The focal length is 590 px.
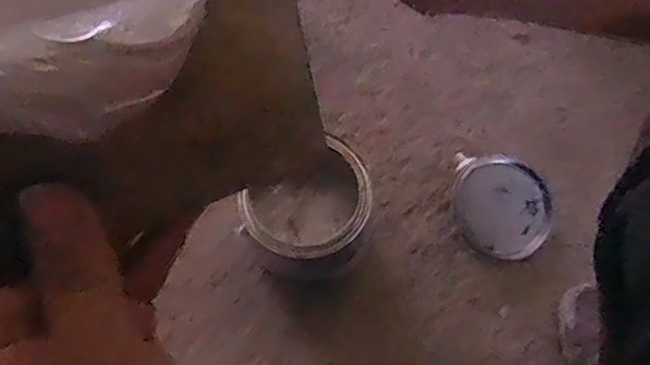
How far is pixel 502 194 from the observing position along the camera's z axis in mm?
835

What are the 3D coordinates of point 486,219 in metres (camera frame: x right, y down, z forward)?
(0.226, 0.052, 0.830)

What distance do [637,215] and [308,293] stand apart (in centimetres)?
47.2

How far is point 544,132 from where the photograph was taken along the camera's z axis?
87.7 cm

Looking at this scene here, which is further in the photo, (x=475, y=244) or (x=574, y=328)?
(x=475, y=244)

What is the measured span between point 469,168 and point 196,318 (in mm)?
424

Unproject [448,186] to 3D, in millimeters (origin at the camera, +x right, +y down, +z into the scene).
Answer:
(174, 6, 836)

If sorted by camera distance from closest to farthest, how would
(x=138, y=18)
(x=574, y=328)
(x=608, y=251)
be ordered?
(x=138, y=18), (x=608, y=251), (x=574, y=328)

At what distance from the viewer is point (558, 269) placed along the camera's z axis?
820 mm

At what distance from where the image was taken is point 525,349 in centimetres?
78.6

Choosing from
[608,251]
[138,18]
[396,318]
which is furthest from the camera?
[396,318]

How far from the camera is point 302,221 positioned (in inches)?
27.78

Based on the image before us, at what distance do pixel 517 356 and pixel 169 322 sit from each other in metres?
0.457

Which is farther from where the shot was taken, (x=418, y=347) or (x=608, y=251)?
(x=418, y=347)

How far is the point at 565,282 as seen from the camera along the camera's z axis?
817 mm

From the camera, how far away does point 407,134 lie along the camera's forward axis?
2.896ft

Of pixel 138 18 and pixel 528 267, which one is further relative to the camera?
pixel 528 267

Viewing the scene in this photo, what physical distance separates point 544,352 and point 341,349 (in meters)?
0.266

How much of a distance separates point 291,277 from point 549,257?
1.177ft

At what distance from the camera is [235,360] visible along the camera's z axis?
758mm

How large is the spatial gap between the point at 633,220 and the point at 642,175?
0.128ft

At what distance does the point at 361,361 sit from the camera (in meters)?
0.788

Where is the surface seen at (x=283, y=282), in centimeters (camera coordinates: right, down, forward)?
(-5.8, 13.8, 81.1)
